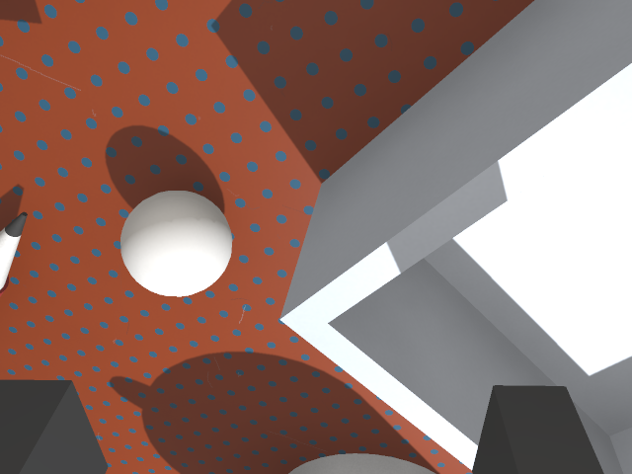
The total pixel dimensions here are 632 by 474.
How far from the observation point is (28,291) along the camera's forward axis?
0.196 meters

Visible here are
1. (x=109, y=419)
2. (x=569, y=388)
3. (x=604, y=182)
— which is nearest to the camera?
(x=604, y=182)

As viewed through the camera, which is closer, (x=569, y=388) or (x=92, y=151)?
(x=92, y=151)

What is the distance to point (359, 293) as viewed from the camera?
9.7 cm

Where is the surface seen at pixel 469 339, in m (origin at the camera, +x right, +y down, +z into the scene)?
(0.045, 0.030, 0.147)

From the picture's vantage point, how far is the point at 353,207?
4.56 inches

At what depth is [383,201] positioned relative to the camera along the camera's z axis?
10.4cm

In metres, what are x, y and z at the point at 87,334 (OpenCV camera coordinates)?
(-0.087, 0.037, 0.204)

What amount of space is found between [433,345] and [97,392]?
0.520 feet

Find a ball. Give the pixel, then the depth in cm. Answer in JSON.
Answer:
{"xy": [176, 243], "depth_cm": 13.8}

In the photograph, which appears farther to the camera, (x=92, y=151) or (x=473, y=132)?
(x=92, y=151)

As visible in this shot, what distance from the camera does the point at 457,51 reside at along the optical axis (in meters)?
0.126

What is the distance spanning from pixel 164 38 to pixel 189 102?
0.017 meters

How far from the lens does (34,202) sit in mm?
173

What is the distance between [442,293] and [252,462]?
5.39 inches

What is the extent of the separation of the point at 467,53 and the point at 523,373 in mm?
101

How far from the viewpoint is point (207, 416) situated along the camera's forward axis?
8.73 inches

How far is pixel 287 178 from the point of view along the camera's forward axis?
0.153m
